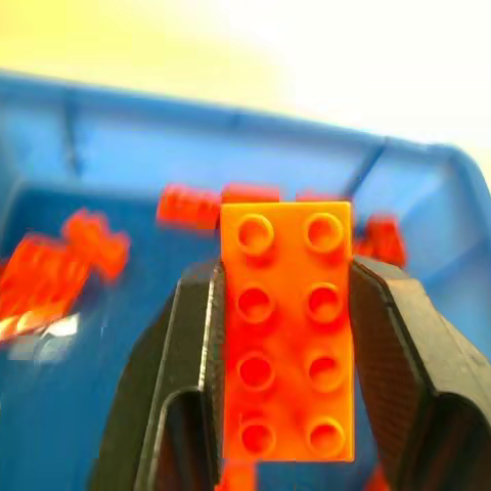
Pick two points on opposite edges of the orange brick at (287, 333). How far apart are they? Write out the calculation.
Real size ≈ 5.9 cm
Endpoints: (286, 203), (289, 461)
Apparent size = √((289 − 286)² + (461 − 203)²) = 258 px
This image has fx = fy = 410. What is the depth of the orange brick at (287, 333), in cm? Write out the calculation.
Depth = focal length × real size / apparent size = 410 × 5.9 / 258 = 9.4 cm
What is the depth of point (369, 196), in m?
0.216
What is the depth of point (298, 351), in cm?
9.2
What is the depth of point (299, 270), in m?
0.092
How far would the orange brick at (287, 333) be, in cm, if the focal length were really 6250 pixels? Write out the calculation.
Depth = focal length × real size / apparent size = 6250 × 5.9 / 258 = 142.9 cm
